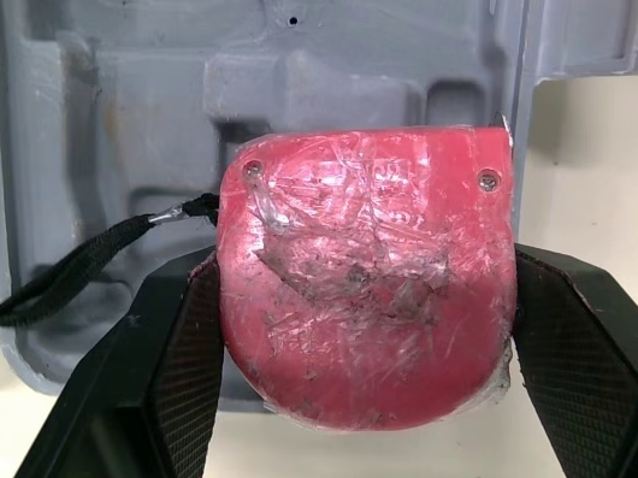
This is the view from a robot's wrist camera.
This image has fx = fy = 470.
The additional distance from the camera to the point at (576, 139), beyond the point at (332, 390), is 3.5 cm.
Seen from the camera, the tape measure at (365, 279) lies at a depth of 8.4 cm.
In this photo, of the point at (314, 119) and the point at (313, 273), the more distant one is the point at (314, 119).
Taking depth into account, the point at (332, 390) and the point at (314, 119) are 5.8 cm apart.
Looking through the camera, the point at (213, 74) is about 10.8 cm away.
Seen from the camera, the point at (294, 86) lies at a depth of 10.6 cm.
